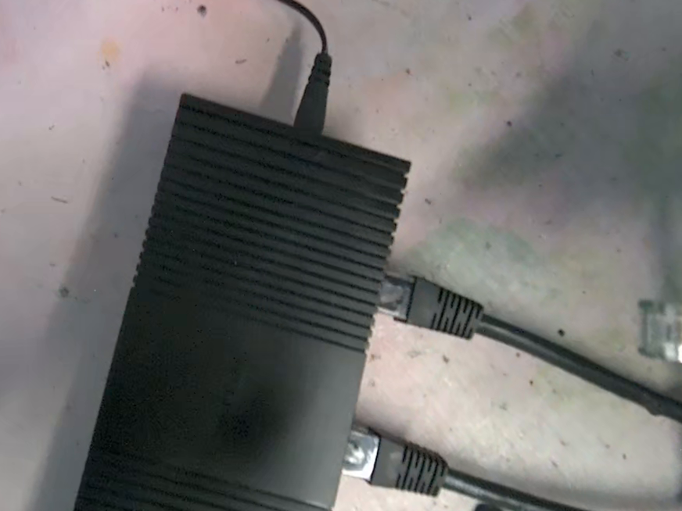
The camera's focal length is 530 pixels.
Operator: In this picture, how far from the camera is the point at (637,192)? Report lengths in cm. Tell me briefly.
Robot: Seen from the camera, the point at (637,192) lies at a depth of 21.0 cm.
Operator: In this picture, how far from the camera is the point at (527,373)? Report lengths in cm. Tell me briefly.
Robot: Seen from the camera, the point at (527,373) lies at a depth of 19.5 cm.
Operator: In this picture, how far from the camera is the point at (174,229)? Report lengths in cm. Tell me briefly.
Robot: Seen from the camera, the point at (174,229) lies at a depth of 13.3 cm.
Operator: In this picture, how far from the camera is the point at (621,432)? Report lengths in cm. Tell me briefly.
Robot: Seen from the camera, the point at (621,432) lies at a depth of 20.5 cm.
